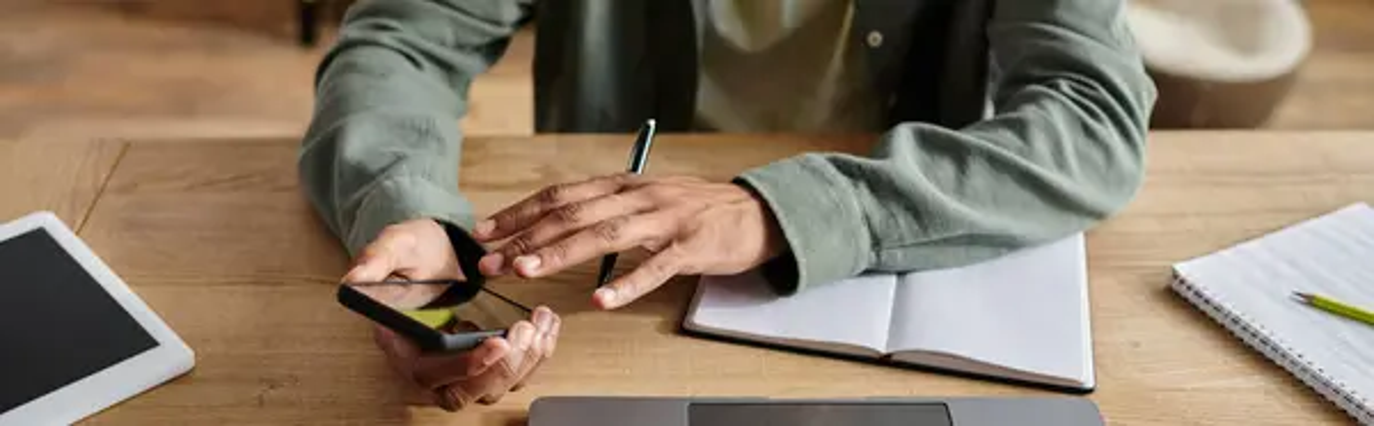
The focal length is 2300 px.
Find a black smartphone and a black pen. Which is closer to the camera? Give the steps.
Black smartphone: pixel (438, 305), depth ≈ 141.3 cm
Black pen: pixel (635, 170), depth ≈ 159.3 cm
Comparison: 141.3 < 159.3
Closer: black smartphone
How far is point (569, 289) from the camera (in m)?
1.524
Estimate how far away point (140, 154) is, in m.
1.689
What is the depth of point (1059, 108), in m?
1.629
